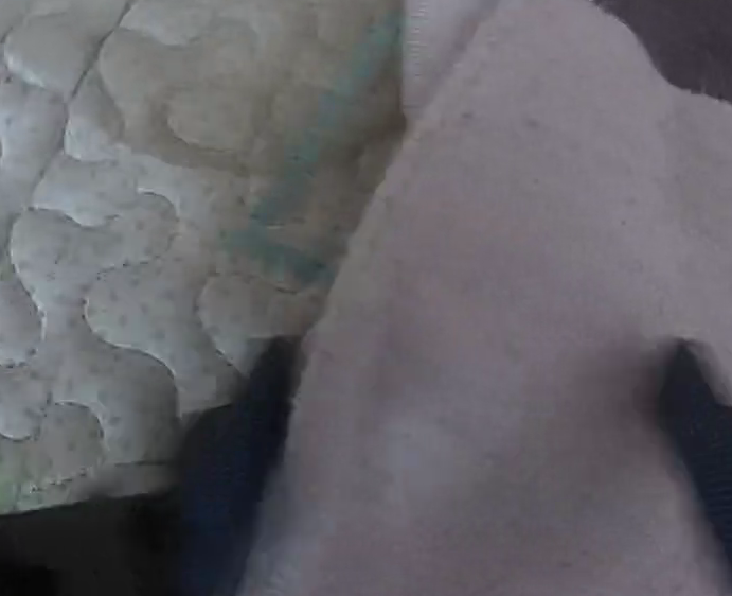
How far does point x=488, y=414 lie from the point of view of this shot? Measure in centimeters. I'd estimate 10.7cm.
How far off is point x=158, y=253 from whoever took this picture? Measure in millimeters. Depth: 130mm.
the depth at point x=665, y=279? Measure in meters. The depth is 0.118m.
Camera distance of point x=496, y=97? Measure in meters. Roughly 0.120m.
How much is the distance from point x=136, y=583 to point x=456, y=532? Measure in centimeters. Straight line: 5.5cm.
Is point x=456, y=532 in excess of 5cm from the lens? yes
